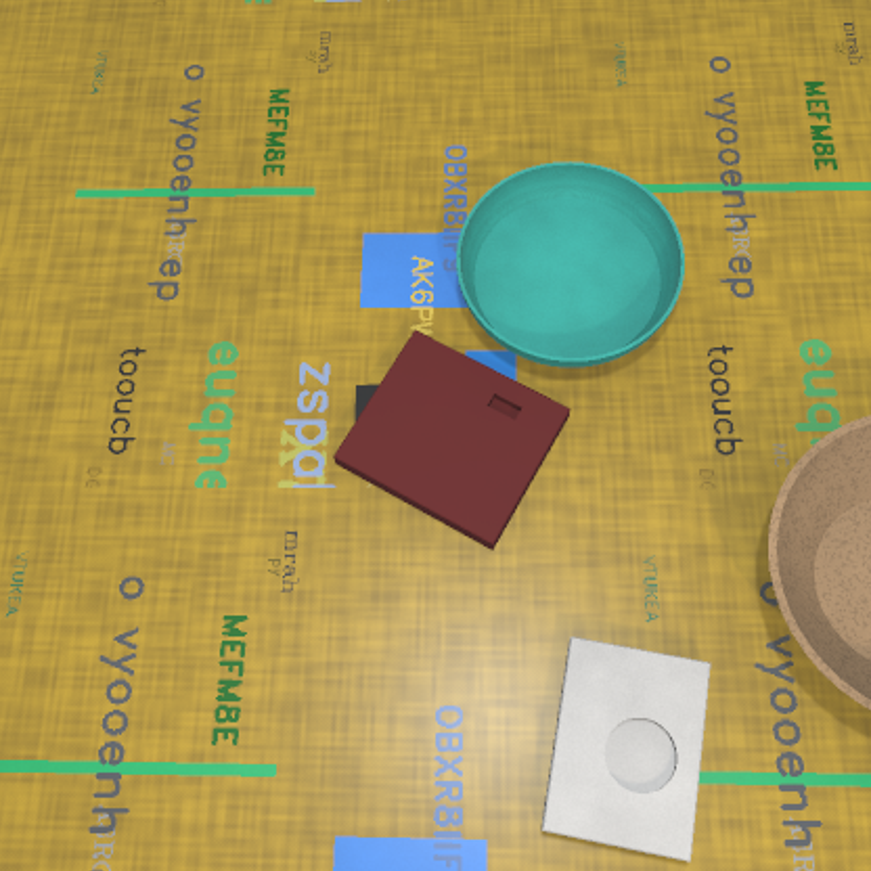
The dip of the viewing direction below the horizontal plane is 70°.
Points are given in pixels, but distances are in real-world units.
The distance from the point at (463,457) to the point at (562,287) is 8.6 centimetres.
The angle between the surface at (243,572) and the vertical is 90°.
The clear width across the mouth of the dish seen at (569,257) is 8.8 centimetres.
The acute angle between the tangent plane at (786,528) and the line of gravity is 34°.
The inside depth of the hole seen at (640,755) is 0.4 centimetres.
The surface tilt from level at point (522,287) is 0°.
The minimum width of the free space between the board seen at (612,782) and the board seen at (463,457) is 4.4 centimetres.
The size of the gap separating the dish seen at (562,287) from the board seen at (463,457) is 0.9 centimetres.
